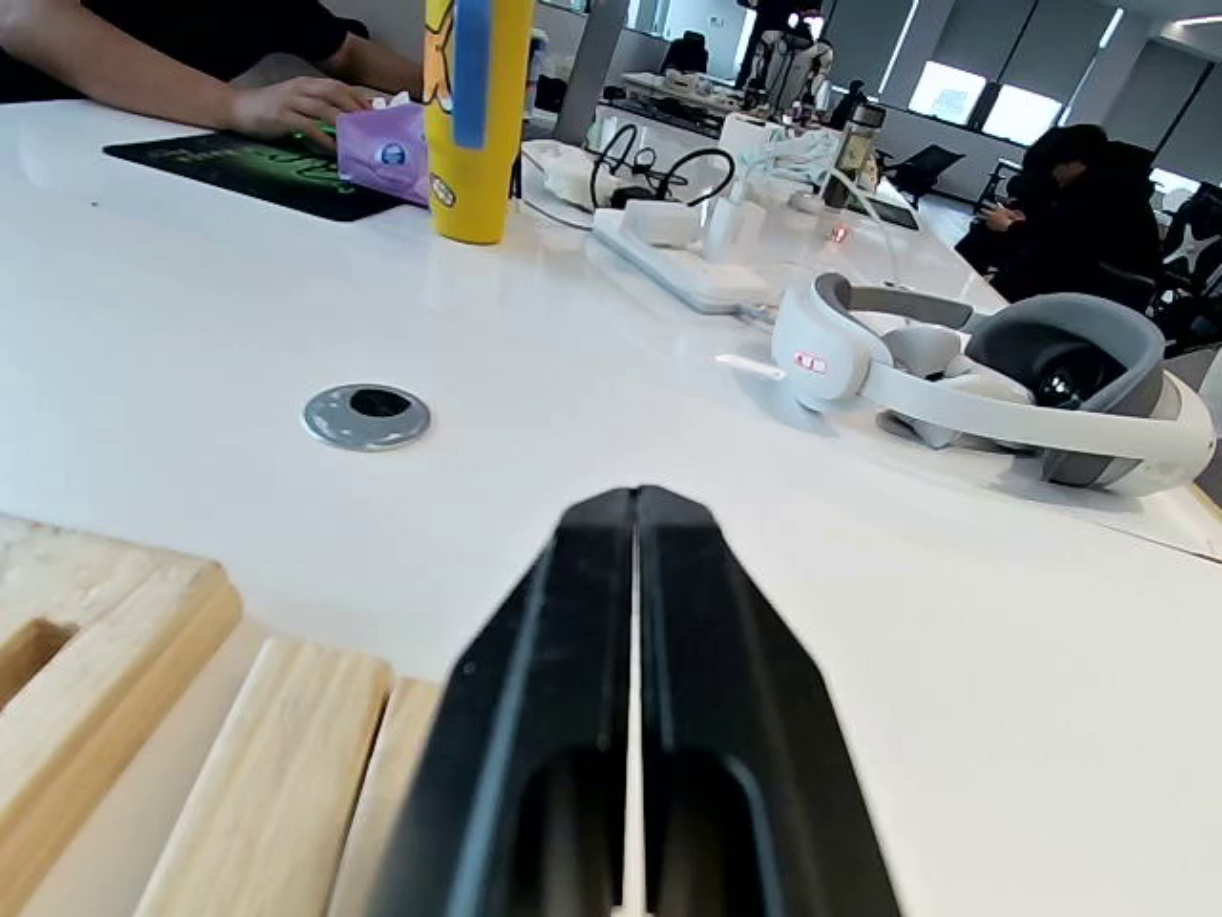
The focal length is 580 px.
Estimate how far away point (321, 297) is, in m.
0.393
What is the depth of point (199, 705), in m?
0.164
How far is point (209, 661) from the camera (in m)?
0.176
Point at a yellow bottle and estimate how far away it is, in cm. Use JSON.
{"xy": [478, 39], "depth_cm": 41.8}
